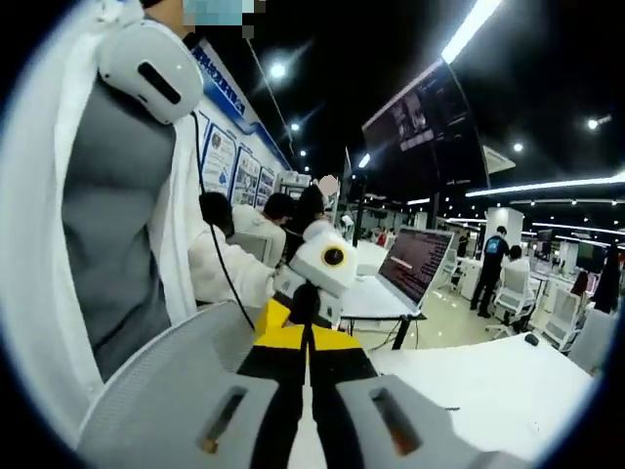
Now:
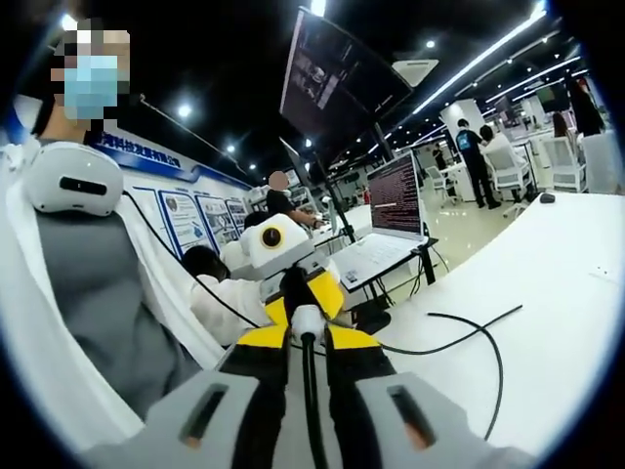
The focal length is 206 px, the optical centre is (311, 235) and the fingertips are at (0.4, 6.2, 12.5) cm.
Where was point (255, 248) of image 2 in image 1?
[309, 253]
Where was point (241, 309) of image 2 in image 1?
[237, 282]
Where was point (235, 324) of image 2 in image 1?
[222, 290]
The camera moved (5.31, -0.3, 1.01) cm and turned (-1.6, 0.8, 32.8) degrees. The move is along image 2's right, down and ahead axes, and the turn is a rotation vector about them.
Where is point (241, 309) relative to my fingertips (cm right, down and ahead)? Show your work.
Same point in image 1: (237, 282)
Lens distortion: too large to triangulate
Depth by eye ~ 31.1 cm
Right of the camera ~ -11.5 cm
Down from the camera ~ 12.1 cm
Offset = (right, down, depth) - fingertips = (-11.5, 12.1, 31.1) - (0.4, 6.2, 12.5) = (-11.9, 5.9, 18.6) cm
Is that point where the fingertips would close? no
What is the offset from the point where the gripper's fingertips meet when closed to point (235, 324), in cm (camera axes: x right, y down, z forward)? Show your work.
Same point in image 1: (222, 290)
Lens distortion: too large to triangulate
Depth by eye ~ 29.2 cm
Right of the camera ~ -12.1 cm
Down from the camera ~ 14.2 cm
Offset = (right, down, depth) - fingertips = (-12.1, 14.2, 29.2) - (0.4, 6.2, 12.5) = (-12.5, 8.0, 16.7) cm
Is that point where the fingertips would close? no
